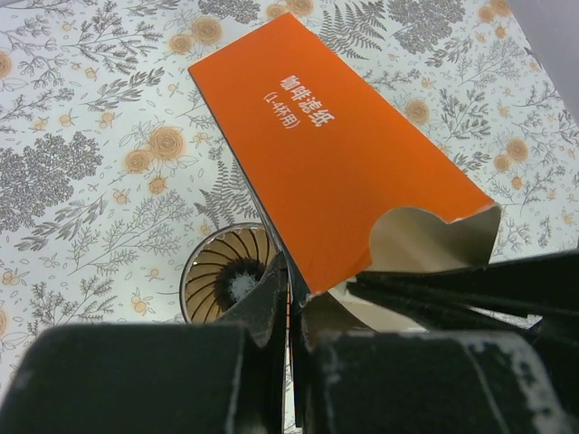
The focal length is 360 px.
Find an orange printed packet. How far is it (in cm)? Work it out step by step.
Pixel: (358, 194)
Edges: (264, 205), (410, 123)
Size in the image = sqrt((410 - 264)**2 + (205 - 123)**2) = 167 px
Actual size ~ 5.4 cm
Distance from the camera = focal length * actual size / size in the image = 360 * 5.4 / 167 = 11.6 cm
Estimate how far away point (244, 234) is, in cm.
30.3
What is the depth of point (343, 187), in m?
0.109
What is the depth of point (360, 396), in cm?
3.0
